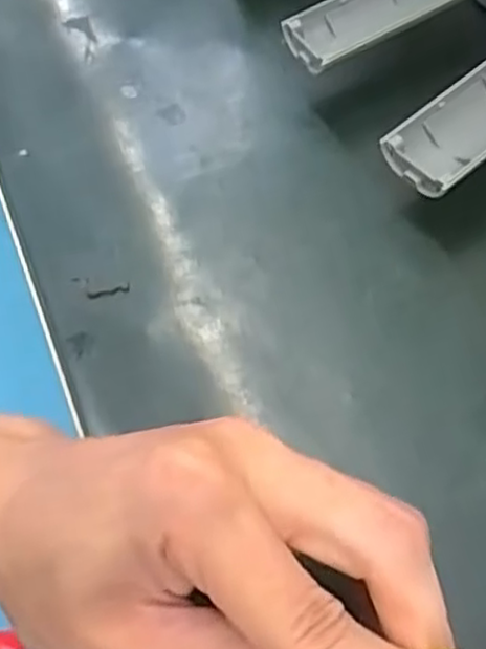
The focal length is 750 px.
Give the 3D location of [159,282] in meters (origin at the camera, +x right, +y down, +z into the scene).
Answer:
(-0.032, -0.017, 0.298)

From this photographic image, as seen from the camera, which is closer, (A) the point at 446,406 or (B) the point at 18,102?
(A) the point at 446,406

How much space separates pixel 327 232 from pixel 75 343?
0.108 m

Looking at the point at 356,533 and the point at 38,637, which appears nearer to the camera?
the point at 356,533

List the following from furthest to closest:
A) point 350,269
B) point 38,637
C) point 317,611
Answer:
1. point 350,269
2. point 38,637
3. point 317,611

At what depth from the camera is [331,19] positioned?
325 mm

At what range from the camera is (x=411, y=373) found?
0.269 meters

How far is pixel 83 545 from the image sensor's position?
18.4 cm

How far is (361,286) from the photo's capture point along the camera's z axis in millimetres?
285

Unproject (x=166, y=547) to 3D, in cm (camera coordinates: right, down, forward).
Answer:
(-1.7, 5.0, 17.6)

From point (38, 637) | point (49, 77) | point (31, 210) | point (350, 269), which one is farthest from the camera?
point (49, 77)

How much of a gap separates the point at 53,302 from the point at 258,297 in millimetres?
81

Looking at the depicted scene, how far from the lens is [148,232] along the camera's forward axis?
12.17 inches

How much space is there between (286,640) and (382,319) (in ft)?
0.460

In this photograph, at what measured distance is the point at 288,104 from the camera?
0.345 meters

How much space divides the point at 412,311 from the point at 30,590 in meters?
0.160

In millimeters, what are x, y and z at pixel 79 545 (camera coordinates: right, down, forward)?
(-38, 51, 185)

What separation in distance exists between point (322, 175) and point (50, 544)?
192 millimetres

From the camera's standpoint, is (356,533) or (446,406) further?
(446,406)

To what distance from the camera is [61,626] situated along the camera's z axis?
0.189 metres

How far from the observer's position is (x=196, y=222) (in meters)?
0.309

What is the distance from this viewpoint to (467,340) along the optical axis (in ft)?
0.891

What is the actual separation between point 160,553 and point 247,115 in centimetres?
21.7
